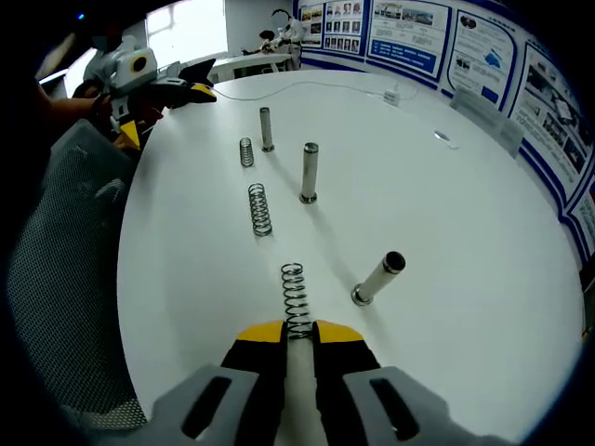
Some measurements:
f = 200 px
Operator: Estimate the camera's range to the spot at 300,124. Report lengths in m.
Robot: Depth: 0.288 metres.
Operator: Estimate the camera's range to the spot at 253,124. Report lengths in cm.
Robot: Depth: 29.0 centimetres.
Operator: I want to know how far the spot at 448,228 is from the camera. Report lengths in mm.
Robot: 171 millimetres.
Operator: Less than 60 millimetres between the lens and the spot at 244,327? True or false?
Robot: false
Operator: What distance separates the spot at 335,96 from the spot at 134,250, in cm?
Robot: ~50.5 centimetres
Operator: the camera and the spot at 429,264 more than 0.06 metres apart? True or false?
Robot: true
